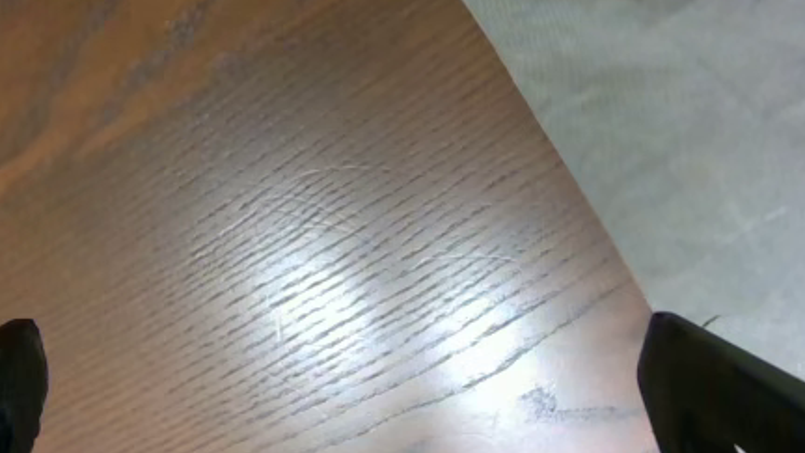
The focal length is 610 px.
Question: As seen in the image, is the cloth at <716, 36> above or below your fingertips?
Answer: Above

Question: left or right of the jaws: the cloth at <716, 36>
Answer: Right

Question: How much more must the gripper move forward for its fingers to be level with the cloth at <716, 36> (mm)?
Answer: 127 mm

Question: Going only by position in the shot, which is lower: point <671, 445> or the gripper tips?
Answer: Point <671, 445>

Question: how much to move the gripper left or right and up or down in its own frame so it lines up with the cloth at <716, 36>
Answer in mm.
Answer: 126 mm to the right, 21 mm up

